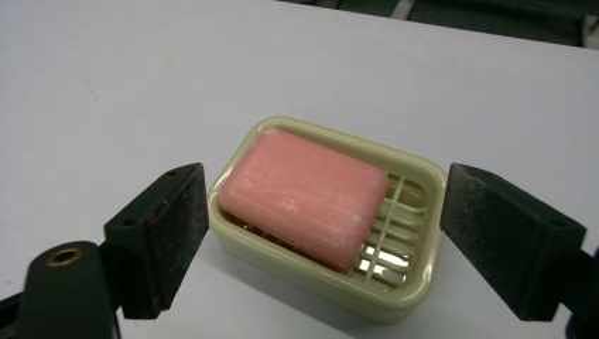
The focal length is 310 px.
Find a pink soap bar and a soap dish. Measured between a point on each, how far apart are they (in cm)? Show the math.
Pink soap bar: pixel (300, 189), depth ≈ 15.2 cm
Soap dish: pixel (383, 287), depth ≈ 14.2 cm
Difference across the image ≈ 5.9 cm
Depth difference = 15.2 - 14.2 = 1.0 cm
Distance = sqrt(difference across the image^2 + depth difference^2) = sqrt(5.9^2 + 1.0^2) = 6.0 cm
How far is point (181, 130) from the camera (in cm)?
23.9
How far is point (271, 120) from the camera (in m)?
0.19
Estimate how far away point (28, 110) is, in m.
0.27
